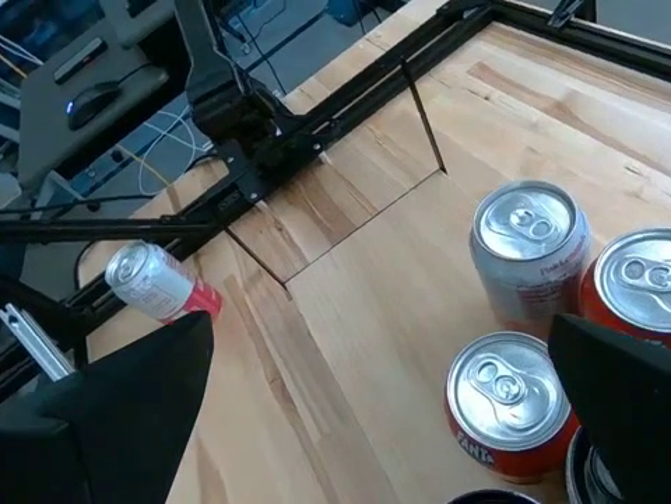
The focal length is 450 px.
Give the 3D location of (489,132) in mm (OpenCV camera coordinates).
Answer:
(180, -139, 521)

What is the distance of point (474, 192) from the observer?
1.577ft

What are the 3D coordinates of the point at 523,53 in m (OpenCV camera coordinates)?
(0.241, -0.253, 0.570)

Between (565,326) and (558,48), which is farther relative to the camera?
(558,48)

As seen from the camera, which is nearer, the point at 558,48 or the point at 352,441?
the point at 352,441

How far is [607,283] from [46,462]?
22.5cm

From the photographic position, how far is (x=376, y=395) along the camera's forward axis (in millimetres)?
358

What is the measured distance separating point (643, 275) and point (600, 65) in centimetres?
40.6

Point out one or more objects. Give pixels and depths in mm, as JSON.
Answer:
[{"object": "standing cans", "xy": [530, 245], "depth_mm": 239}]

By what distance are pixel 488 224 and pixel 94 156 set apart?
0.921m

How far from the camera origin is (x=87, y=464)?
0.063 metres

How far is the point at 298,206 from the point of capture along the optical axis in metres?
0.596

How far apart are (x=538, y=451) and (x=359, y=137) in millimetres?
497

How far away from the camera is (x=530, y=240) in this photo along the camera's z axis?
240 mm

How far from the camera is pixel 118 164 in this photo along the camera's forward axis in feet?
9.262

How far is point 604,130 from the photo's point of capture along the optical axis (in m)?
0.452

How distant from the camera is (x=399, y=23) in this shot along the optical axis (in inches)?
29.14

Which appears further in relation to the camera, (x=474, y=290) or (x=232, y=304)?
(x=232, y=304)
